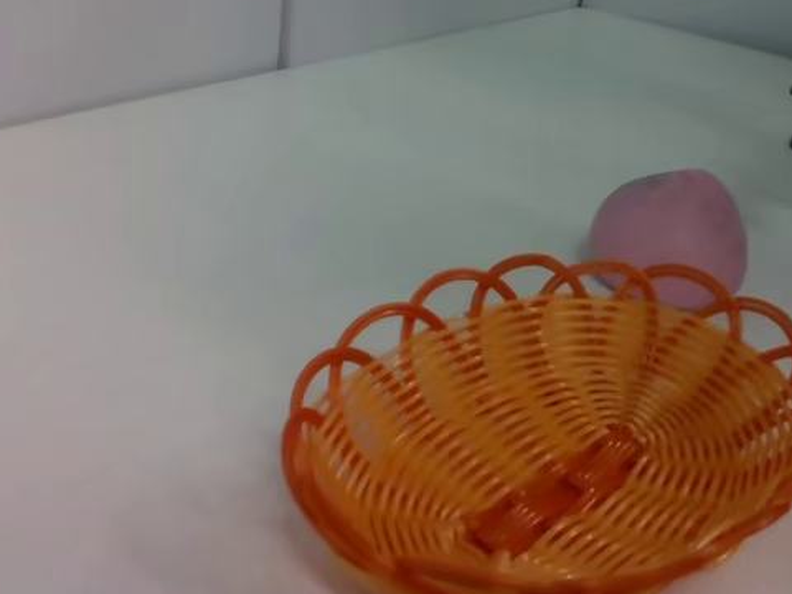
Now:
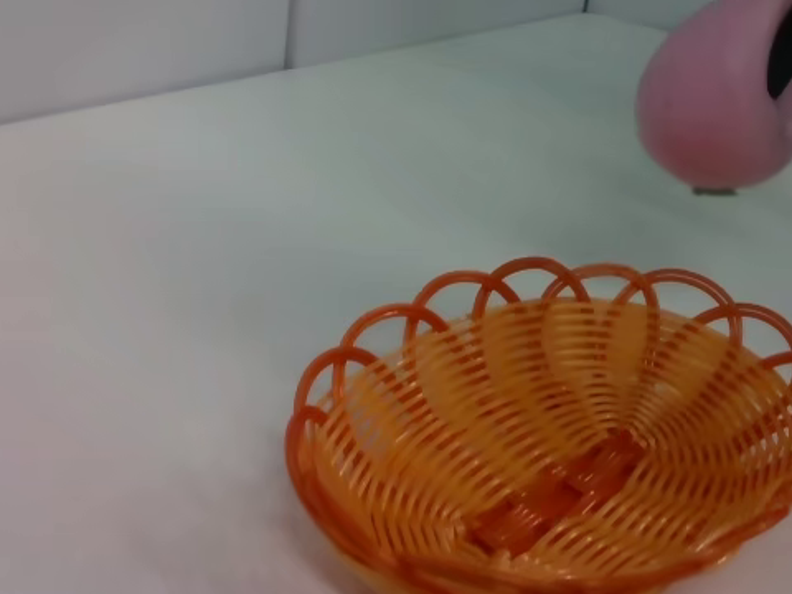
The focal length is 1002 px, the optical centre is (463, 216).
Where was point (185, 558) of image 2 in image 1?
[182, 562]
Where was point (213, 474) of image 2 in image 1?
[209, 477]
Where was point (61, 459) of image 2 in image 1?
[56, 464]
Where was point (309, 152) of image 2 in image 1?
[303, 152]
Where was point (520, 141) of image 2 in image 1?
[516, 137]
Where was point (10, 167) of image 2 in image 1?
[3, 171]
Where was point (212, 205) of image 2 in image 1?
[206, 206]
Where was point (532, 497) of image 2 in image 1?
[531, 495]
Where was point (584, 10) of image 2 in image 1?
[579, 5]
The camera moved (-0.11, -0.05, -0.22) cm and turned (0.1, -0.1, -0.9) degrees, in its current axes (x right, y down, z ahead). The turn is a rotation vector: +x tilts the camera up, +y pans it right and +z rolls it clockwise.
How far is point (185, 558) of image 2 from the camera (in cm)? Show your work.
Match in image 1: (182, 562)
Lens distortion: small
Without the rotation = (182, 562) rotated by (-0.1, 0.1, 0.9) degrees = (178, 559)
Parallax in x = 178 - 185 = -7 px, too small to triangulate
Depth ~ 24.5 cm
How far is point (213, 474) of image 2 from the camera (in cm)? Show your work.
Match in image 1: (209, 477)
Lens distortion: small
Without the rotation = (209, 477) rotated by (-0.1, 0.1, 0.9) degrees = (207, 475)
Parallax in x = 207 - 213 = -6 px, too small to triangulate
Depth ~ 27.3 cm
